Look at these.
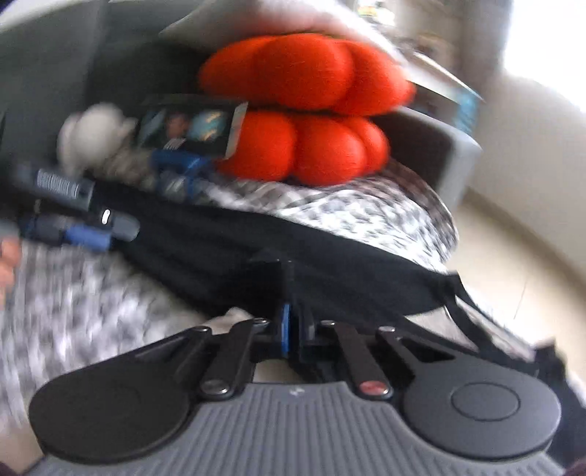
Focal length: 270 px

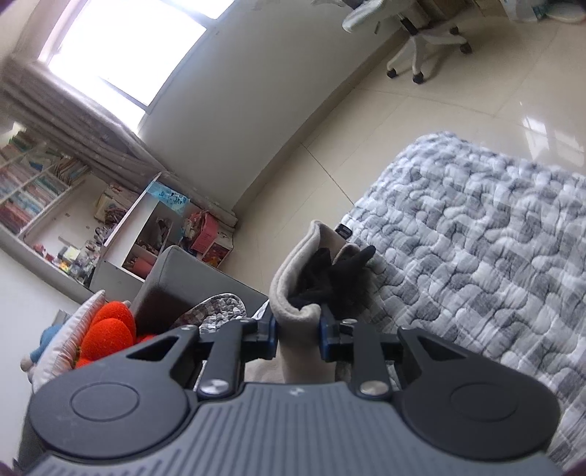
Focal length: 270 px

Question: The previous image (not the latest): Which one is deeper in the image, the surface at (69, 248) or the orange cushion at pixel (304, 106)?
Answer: The orange cushion at pixel (304, 106) is deeper.

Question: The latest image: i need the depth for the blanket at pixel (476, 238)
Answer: It's about 18.3 centimetres away.

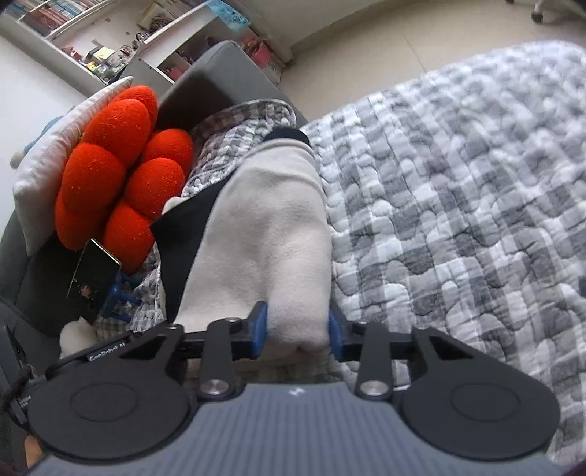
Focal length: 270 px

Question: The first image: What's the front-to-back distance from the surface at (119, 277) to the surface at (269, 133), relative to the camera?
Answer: Approximately 13.8 centimetres.

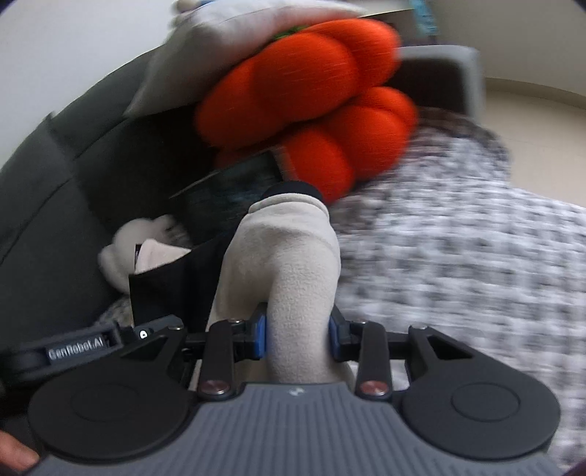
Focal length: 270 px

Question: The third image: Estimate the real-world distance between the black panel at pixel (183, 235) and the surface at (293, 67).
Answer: They're about 178.5 centimetres apart.

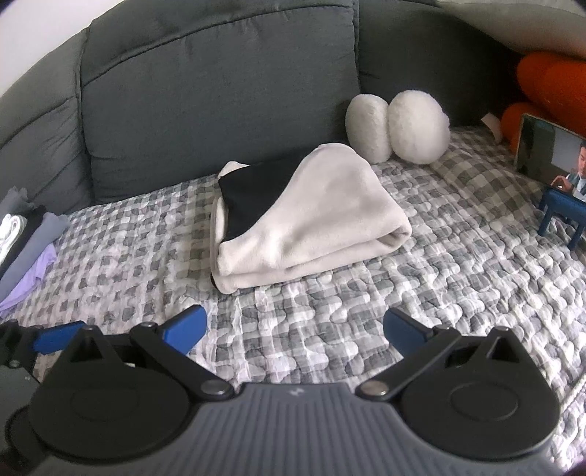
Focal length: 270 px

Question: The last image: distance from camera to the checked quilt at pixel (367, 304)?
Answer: The checked quilt at pixel (367, 304) sits about 22.2 centimetres away.

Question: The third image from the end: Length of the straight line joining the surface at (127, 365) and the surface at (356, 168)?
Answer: About 20.9 centimetres apart.

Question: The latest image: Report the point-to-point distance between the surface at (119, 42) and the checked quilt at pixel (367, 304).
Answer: roughly 61.8 centimetres

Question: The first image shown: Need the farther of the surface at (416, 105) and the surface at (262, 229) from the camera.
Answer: The surface at (416, 105) is the more distant one.

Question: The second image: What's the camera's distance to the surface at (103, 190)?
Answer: Around 167.7 centimetres.

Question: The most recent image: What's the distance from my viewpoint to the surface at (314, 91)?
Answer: It's about 37.2 centimetres away.

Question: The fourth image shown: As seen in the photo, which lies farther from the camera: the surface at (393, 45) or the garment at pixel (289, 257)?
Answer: The surface at (393, 45) lies farther out.

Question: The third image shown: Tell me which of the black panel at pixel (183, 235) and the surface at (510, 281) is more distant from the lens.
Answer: The black panel at pixel (183, 235) is the farther one.

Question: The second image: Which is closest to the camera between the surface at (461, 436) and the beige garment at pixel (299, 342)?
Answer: That would be the surface at (461, 436).

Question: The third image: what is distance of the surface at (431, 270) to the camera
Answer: Roughly 14.5 centimetres.

